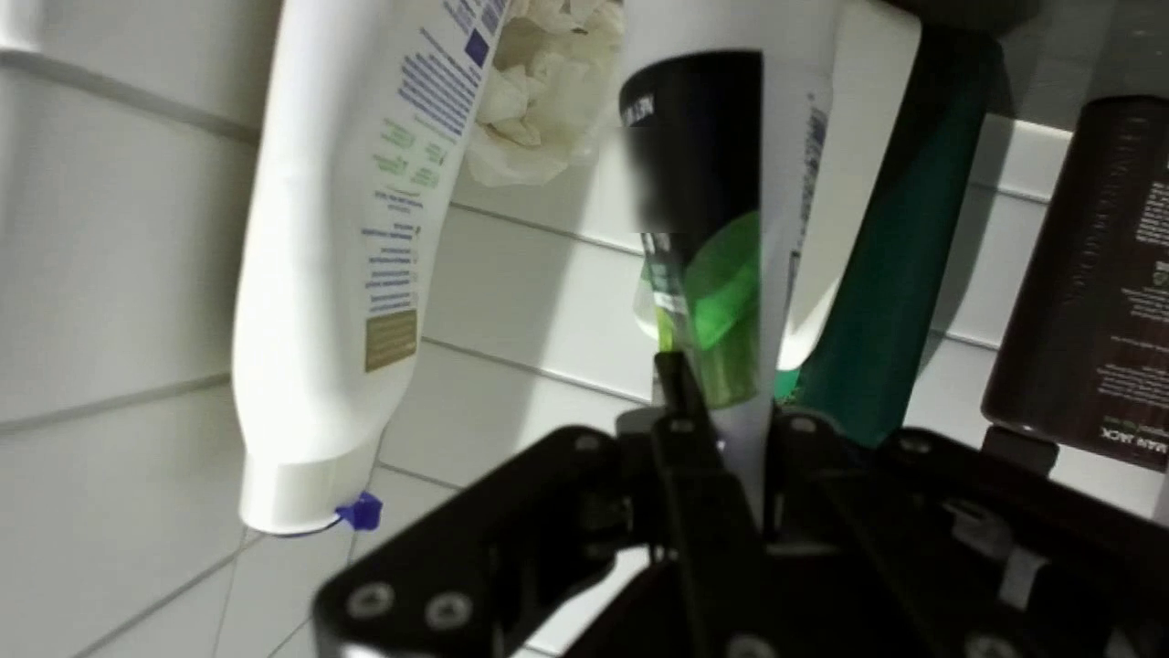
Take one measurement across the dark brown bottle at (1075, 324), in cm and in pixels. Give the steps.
True span ~ 12.9 cm
Edges: (1075, 131), (1075, 447)
Apparent span = 447 - 131 = 316 px
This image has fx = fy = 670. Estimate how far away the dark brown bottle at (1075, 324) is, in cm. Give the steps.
Depth = focal length * true span / apparent span = 670 * 12.9 / 316 = 27.4 cm
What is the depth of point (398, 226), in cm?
21.4
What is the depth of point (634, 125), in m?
0.142
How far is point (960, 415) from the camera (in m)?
0.328
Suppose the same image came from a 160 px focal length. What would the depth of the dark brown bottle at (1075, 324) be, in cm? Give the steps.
Depth = focal length * true span / apparent span = 160 * 12.9 / 316 = 6.5 cm
